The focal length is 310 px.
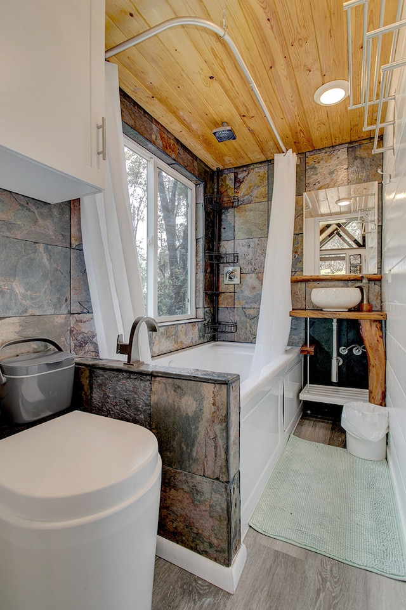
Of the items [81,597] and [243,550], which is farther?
[243,550]

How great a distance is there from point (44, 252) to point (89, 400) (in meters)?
0.70

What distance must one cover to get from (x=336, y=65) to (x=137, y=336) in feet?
6.43

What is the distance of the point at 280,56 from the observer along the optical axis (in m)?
1.78

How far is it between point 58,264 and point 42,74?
2.49ft

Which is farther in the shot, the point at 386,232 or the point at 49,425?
the point at 386,232

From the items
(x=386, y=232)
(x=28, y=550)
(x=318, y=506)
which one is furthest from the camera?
(x=386, y=232)

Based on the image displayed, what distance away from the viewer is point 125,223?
1.54m

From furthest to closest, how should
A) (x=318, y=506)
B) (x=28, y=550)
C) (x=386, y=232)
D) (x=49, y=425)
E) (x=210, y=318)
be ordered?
(x=210, y=318)
(x=386, y=232)
(x=318, y=506)
(x=49, y=425)
(x=28, y=550)

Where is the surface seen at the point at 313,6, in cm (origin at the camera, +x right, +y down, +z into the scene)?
(53, -142, 148)

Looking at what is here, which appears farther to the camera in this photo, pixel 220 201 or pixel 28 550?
pixel 220 201

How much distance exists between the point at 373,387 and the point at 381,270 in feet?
3.21

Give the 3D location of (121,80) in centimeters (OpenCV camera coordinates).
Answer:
(-51, -141, 195)

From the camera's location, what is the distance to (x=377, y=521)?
1.44 m

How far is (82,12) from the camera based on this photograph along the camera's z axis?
1.12 m

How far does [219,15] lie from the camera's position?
1545mm

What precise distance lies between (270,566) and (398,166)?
6.09ft

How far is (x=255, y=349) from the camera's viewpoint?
235cm

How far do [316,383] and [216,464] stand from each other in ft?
6.61

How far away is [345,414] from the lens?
2.04 metres

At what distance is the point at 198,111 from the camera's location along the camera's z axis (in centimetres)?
226

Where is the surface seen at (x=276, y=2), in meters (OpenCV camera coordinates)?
(0.34, -1.42, 1.46)

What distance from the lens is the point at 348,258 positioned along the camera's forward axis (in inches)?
107
